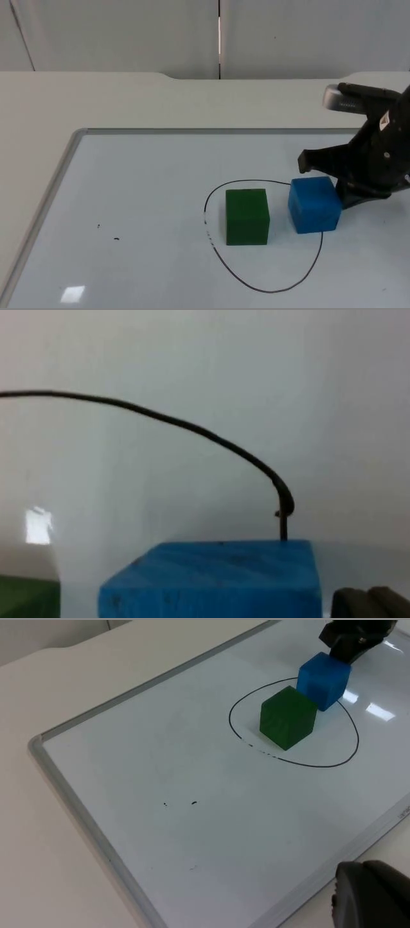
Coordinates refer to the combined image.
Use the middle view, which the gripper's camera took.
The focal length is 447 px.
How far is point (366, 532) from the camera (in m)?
0.138
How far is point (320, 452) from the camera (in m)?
0.138
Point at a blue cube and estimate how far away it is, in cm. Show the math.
Position in the image: (211, 600)
Endpoints: (98, 602), (321, 602)
Size in pixels = 321 - 98 = 223 px
Physical size ~ 4.9 cm
Distance from the camera = focal length * physical size / size in pixels = 447 * 4.9 / 223 = 9.8 cm
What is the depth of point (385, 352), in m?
0.133
